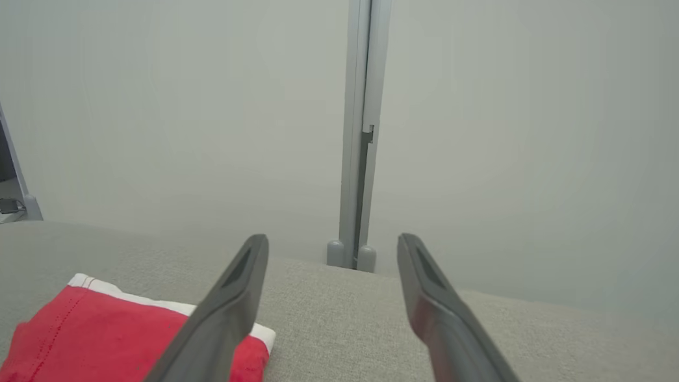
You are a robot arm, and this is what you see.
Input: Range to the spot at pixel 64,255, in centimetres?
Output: 38.3
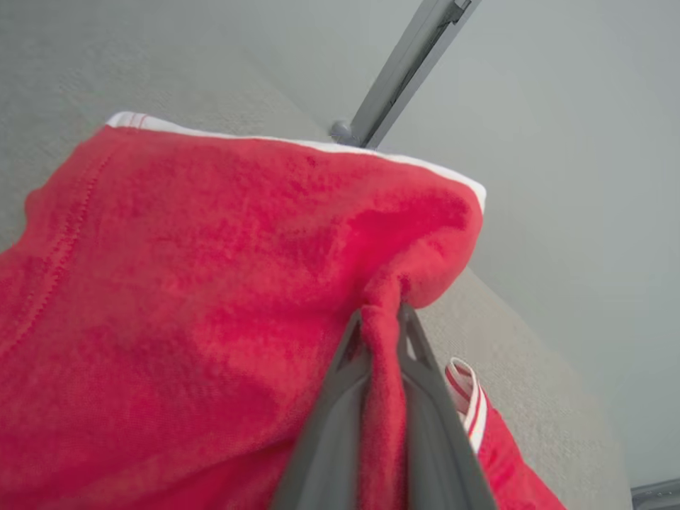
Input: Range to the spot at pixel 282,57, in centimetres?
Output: 68.4
